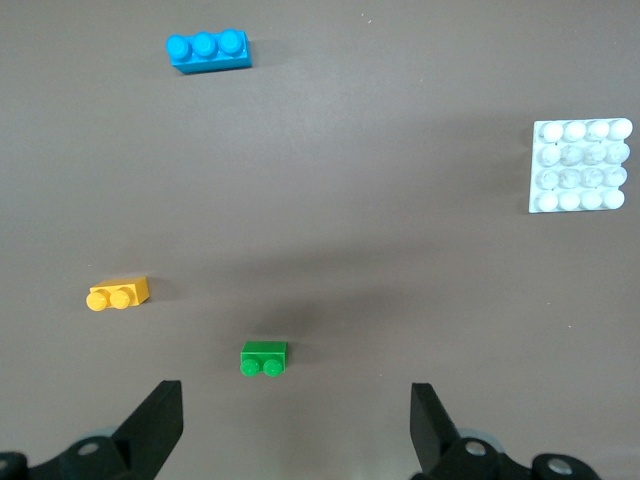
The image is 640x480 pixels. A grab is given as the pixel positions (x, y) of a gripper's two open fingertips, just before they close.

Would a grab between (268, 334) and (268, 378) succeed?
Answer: Yes

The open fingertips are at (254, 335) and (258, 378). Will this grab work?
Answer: Yes

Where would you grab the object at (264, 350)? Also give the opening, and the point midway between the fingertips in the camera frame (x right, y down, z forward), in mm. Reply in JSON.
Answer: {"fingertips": [[235, 354], [292, 359]], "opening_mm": 82, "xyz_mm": [-86, 164, 563]}

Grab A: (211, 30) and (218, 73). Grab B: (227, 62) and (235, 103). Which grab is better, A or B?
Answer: A

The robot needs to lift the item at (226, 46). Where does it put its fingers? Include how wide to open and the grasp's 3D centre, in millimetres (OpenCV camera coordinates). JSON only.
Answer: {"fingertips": [[208, 85], [210, 19]], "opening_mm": 77, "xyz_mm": [-142, -240, 482]}

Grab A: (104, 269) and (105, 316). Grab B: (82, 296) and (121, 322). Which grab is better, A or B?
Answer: A

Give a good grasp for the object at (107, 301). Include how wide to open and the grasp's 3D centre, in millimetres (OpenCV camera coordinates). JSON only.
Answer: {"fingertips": [[87, 291], [151, 294]], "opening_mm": 88, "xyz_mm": [-284, 68, 538]}

